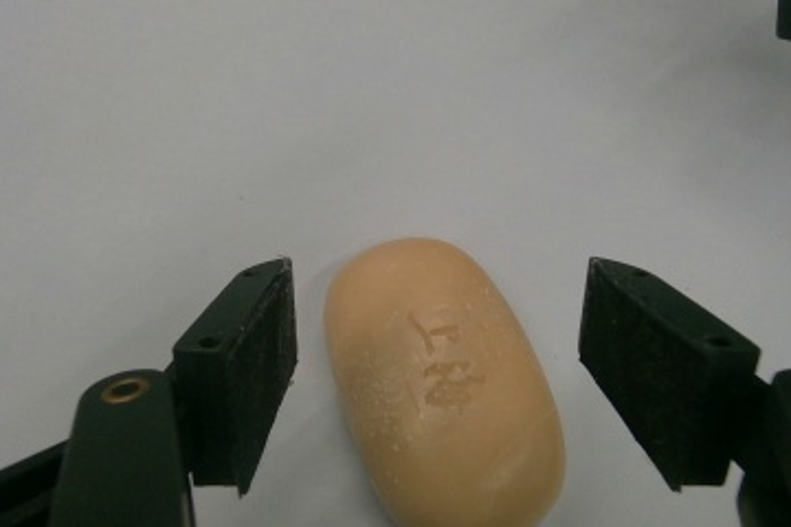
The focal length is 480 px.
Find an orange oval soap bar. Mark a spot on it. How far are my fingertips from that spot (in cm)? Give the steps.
Where the fingertips would meet: at (432, 290), depth ≈ 11.2 cm
Orange oval soap bar: at (444, 380), depth ≈ 13.1 cm
Forward = object depth - fingertip depth = 13.1 - 11.2 = 1.9 cm
Right of the fingertips ≈ 0.5 cm
Down from the fingertips ≈ 2.6 cm
Total distance = √(forward² + right² + down²) = √(1.9² + 0.5² + 2.6²) = 3.3 cm
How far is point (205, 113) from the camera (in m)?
0.208
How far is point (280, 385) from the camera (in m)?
0.089
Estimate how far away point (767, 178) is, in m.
0.204
